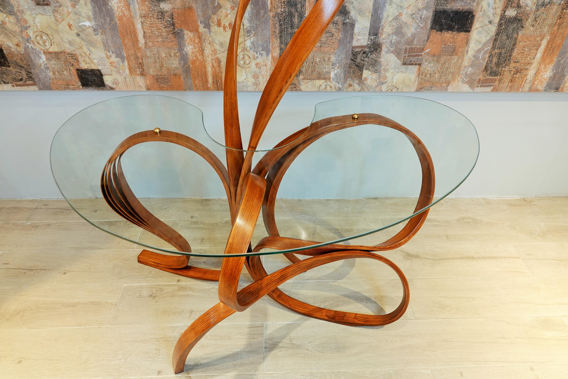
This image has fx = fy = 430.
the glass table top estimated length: 1.2 m
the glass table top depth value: 1.2 m
